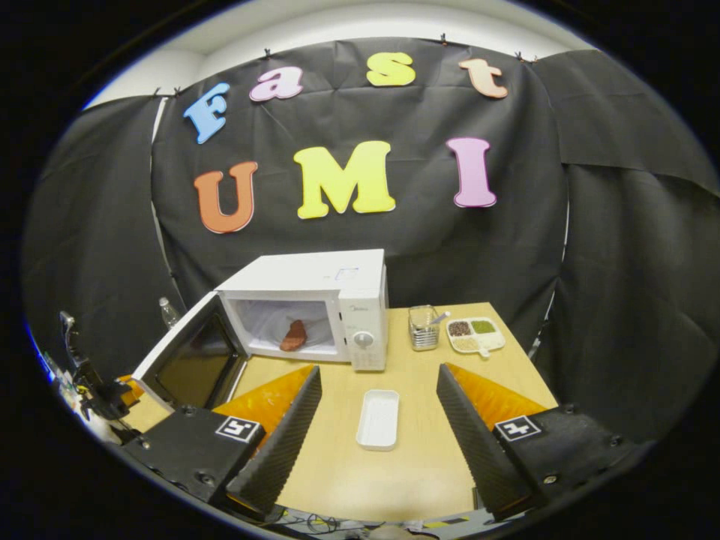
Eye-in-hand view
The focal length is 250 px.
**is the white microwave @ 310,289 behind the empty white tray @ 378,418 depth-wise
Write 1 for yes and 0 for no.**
1

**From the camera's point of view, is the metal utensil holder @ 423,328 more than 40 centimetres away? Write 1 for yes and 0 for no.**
1

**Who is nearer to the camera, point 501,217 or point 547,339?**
Point 501,217.

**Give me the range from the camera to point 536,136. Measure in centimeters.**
Around 61.9 centimetres.

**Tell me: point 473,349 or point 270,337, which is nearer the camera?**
Point 473,349.

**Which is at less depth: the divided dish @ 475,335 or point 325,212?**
The divided dish @ 475,335.

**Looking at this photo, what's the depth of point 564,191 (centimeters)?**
Around 67.0 centimetres.

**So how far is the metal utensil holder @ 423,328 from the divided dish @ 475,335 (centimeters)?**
Around 16.7 centimetres.

